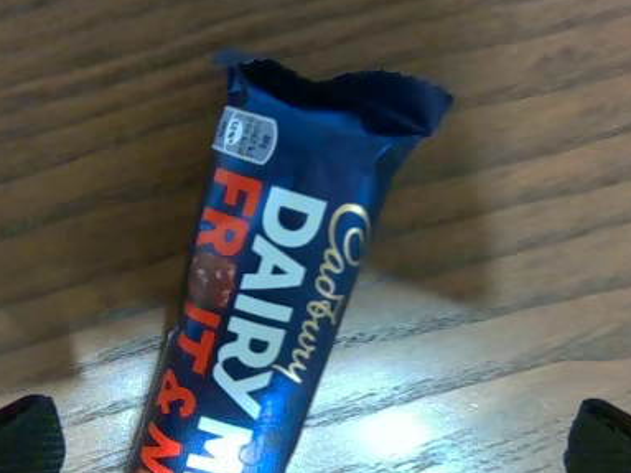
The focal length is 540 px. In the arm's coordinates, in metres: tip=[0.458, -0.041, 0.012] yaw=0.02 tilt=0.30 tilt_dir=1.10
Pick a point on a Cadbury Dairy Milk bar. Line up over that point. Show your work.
Cadbury Dairy Milk bar: at (315, 137)
Spot straight below the gripper: (304, 418)
Offset right in the image ≈ 0.002 m
Offset up in the image ≈ 0.051 m
Image right, in the arm's axes = (cos(yaw), sin(yaw)) = (cos(0.02), sin(0.02)) = (1.000, 0.020)
Image up, in the arm's axes = (-sin(yaw), cos(yaw)) = (-0.020, 1.000)
Move = offset right · image right + offset up · image up = 0.002 · (1.000, 0.020) + 0.051 · (-0.020, 1.000) = (0.001, 0.051) m
Goal = tip + move = (0.458, -0.041) + (0.001, 0.051) = (0.459, 0.010) m
Distance to move = √(0.001² + 0.051²) = 0.051 m
Lined up to begin with (within 0.02 m)? 0.051 ≥ 0.02, so no
